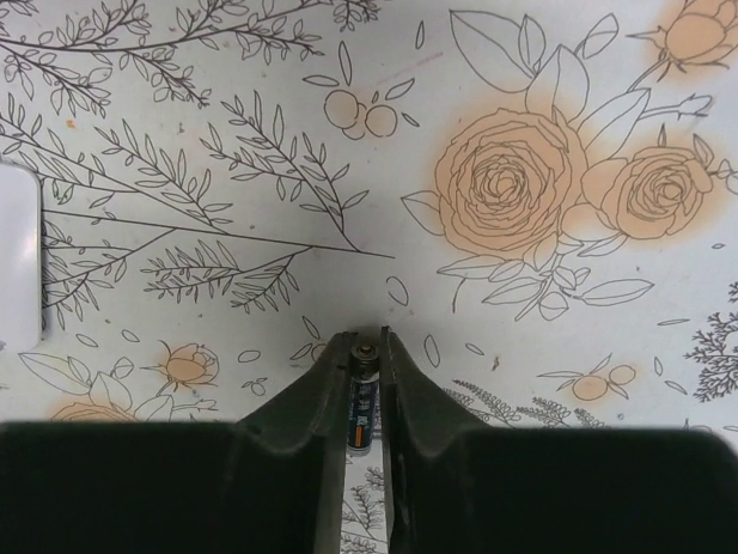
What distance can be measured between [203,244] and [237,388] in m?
0.053

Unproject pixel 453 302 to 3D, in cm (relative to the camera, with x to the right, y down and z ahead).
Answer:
(2.6, 0.8, 14.4)

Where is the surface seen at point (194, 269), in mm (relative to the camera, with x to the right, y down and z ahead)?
(-53, -2, 142)

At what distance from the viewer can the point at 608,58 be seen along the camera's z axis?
0.369 feet

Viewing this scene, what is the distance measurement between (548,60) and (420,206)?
1.86 inches

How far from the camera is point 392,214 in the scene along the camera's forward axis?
13.2cm

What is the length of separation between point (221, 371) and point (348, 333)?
0.047 meters

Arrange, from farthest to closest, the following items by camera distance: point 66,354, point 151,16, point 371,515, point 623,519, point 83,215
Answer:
1. point 371,515
2. point 66,354
3. point 83,215
4. point 151,16
5. point 623,519

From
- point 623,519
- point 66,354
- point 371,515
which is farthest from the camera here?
point 371,515

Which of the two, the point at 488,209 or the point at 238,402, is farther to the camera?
the point at 238,402

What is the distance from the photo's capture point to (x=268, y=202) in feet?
0.433

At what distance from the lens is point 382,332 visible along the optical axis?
0.484ft

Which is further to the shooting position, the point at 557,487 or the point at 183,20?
the point at 183,20

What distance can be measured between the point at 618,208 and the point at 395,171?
63 millimetres

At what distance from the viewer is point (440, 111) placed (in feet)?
0.392

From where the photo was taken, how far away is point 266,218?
13.4 cm

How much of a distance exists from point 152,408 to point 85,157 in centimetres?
8.9

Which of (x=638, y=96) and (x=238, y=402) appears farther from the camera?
(x=238, y=402)

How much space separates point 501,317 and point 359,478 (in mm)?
86

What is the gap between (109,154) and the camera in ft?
0.418

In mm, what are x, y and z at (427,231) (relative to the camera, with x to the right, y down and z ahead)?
(17, -13, 134)

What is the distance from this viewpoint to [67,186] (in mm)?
132

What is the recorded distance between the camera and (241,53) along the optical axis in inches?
4.54
